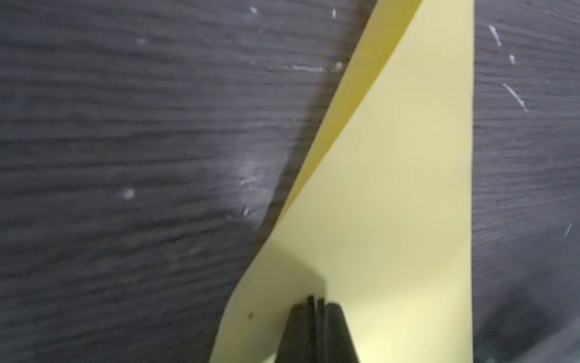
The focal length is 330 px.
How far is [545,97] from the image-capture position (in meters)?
0.108

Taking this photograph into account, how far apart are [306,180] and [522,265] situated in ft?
0.385

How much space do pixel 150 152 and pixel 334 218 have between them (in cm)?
4.5

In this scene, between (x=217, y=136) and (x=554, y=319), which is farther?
(x=554, y=319)

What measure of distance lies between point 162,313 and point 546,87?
5.15 inches

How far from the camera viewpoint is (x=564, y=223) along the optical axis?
145 mm

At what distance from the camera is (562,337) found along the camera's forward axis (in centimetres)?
19.0

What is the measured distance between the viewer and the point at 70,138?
5.6cm

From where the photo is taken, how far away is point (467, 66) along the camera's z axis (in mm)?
86

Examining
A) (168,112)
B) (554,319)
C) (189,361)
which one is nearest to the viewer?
(168,112)

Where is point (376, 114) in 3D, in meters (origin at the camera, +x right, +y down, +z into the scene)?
(0.021, -0.015, 0.079)

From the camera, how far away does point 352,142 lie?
7.8 centimetres

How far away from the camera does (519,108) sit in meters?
0.104

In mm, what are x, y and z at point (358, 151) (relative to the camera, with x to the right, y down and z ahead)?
(17, -7, 80)

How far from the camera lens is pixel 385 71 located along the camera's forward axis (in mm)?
76

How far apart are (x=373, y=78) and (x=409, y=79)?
1.1cm

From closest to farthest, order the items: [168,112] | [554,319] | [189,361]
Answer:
[168,112], [189,361], [554,319]

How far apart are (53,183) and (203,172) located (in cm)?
2.4

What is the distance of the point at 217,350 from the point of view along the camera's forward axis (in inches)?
3.31

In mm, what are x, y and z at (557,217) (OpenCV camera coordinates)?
(114, 14, 140)

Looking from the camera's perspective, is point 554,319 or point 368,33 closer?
point 368,33

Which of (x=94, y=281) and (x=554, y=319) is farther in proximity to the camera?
(x=554, y=319)

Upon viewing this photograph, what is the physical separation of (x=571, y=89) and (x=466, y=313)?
3.40 inches
